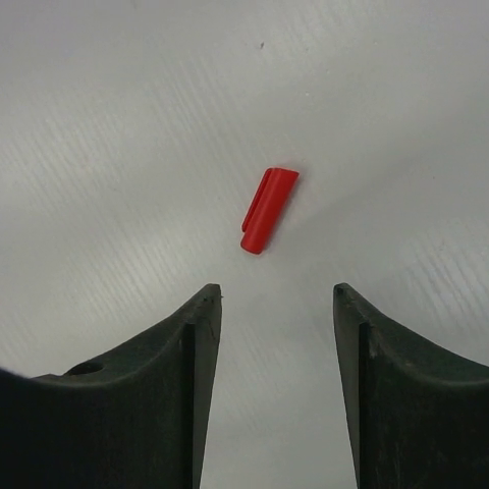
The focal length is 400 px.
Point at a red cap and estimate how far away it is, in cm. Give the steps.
Position in the image: (278, 180)
Endpoints: (246, 250), (284, 169)
Size in pixels = sqrt((284 - 246)^2 + (250 - 169)^2) = 89 px
Physical size: about 4.0 cm
Distance from the camera = focal length * physical size / size in pixels = 400 * 4.0 / 89 = 18.0 cm
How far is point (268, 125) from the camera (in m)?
0.182
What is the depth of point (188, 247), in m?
0.195
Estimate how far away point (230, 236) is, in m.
0.192
